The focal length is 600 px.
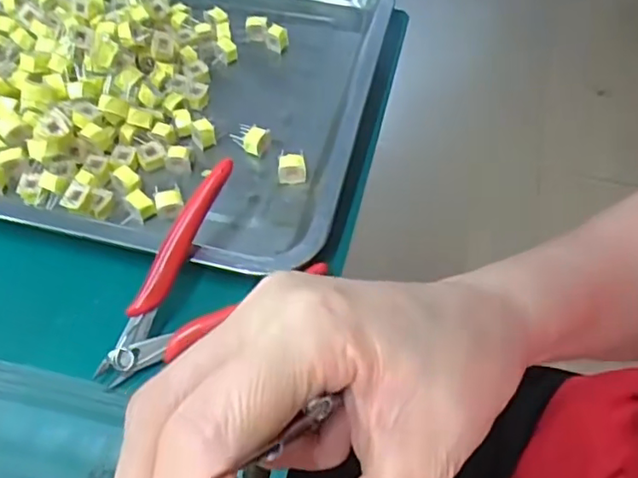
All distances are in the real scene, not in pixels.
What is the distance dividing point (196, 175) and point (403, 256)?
1.990m

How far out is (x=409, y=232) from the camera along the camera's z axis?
2.287m

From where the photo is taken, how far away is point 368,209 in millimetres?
2205

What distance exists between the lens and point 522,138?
1883mm

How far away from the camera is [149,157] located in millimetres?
374

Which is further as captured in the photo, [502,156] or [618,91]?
[502,156]

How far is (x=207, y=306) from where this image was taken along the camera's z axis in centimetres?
32.3

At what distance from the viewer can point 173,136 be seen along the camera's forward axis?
37.8 centimetres

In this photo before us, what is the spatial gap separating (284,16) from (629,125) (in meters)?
1.611

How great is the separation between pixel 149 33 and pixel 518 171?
179.1 centimetres

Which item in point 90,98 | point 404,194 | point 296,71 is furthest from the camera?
point 404,194

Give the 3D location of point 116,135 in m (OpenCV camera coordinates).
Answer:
(-0.128, -0.065, 0.377)

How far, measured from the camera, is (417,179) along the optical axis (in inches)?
84.23

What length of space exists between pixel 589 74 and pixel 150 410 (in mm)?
1706

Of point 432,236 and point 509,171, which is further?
point 432,236

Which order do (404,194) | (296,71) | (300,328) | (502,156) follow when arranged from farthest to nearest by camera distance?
(404,194), (502,156), (296,71), (300,328)

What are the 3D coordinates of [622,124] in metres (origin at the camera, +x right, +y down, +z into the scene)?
(0.890, -0.337, 1.752)

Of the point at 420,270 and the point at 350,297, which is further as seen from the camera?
the point at 420,270

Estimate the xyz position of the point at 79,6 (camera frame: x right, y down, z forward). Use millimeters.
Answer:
(-168, -163, 419)

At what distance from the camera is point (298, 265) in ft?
1.057

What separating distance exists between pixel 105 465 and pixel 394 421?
0.176 meters

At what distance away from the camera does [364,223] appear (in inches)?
87.51
